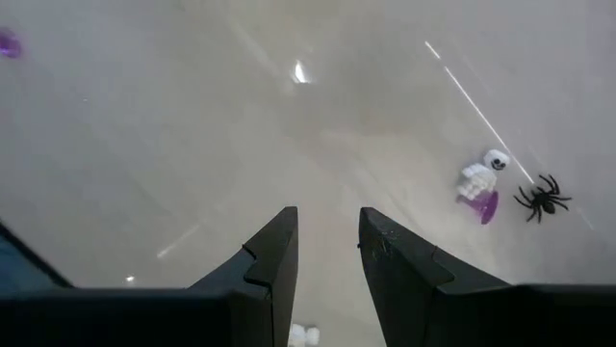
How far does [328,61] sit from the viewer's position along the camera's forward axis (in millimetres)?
199

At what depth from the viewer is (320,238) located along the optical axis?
0.24 m

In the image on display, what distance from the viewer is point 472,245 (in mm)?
220

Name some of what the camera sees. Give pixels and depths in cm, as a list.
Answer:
- black spider (544, 197): 20.0 cm

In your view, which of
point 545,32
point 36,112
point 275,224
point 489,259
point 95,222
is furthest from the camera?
point 95,222

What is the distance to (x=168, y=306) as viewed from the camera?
34 mm

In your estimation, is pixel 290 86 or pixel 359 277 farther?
pixel 359 277

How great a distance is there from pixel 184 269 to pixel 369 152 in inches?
7.44

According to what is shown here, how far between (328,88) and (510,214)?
0.487 ft

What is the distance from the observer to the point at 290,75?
0.675 feet

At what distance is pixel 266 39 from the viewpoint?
0.659 ft

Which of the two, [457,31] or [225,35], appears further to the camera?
[225,35]

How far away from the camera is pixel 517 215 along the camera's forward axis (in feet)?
0.68

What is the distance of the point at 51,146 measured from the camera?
0.841 ft

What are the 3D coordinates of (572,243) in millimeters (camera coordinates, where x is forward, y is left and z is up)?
(208, -179, -48)

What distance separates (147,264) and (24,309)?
0.914 ft

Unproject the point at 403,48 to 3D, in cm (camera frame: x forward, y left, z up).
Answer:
(18.9, -5.9, 7.4)

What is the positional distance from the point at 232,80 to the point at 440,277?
188 mm
